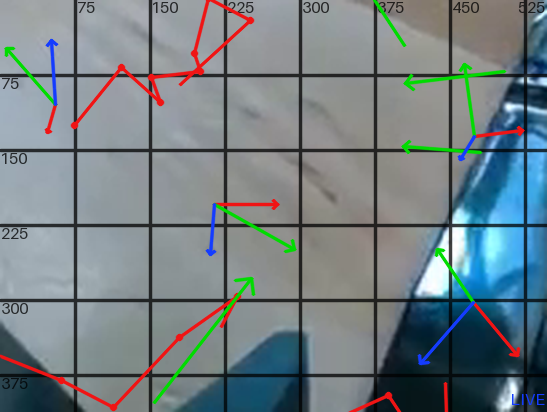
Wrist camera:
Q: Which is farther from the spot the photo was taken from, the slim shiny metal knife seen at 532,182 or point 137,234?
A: point 137,234
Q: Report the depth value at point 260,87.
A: roughly 12.9 cm
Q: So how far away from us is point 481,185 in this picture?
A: roughly 10.6 cm
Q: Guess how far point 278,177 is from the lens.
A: roughly 12.4 cm
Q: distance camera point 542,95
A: roughly 10.5 cm
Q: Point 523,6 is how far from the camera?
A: roughly 11.1 cm
